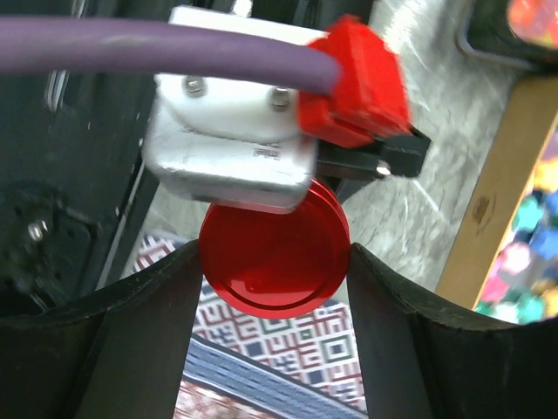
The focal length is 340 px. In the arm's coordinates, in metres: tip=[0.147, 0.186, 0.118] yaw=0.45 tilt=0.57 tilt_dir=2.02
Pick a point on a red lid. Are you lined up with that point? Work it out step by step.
Red lid: pixel (274, 265)
Spot straight below the gripper: (273, 250)
Gap right in the picture ≈ 0.001 m
Gap up in the picture ≈ 0.000 m
Picture right, in the arm's axes = (cos(yaw), sin(yaw)) = (cos(0.45), sin(0.45)) = (0.900, 0.435)
Picture up, in the arm's axes = (-sin(yaw), cos(yaw)) = (-0.435, 0.900)
Move = gap right * picture right + gap up * picture up = 0.001 * (0.900, 0.435) + 0.000 * (-0.435, 0.900) = (0.001, 0.000) m
Goal = tip + move = (0.147, 0.186) + (0.001, 0.000) = (0.148, 0.186) m
Length of the move = sqrt(0.001^2 + 0.000^2) = 0.001 m
Lined up (within 0.02 m)? 0.001 < 0.02, so yes
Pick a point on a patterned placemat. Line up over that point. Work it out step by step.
Patterned placemat: pixel (295, 357)
Spot straight below the gripper: (273, 250)
Gap right in the picture ≈ 0.011 m
Gap up in the picture ≈ -0.154 m
Picture right, in the arm's axes = (cos(yaw), sin(yaw)) = (cos(0.45), sin(0.45)) = (0.900, 0.435)
Picture up, in the arm's axes = (-sin(yaw), cos(yaw)) = (-0.435, 0.900)
Move = gap right * picture right + gap up * picture up = 0.011 * (0.900, 0.435) + (-0.154) * (-0.435, 0.900) = (0.077, -0.134) m
Goal = tip + move = (0.147, 0.186) + (0.077, -0.134) = (0.224, 0.052) m
Length of the move = sqrt(0.077^2 + (-0.134)^2) = 0.155 m
Lined up already (within 0.02 m)? 0.155 >= 0.02, so no
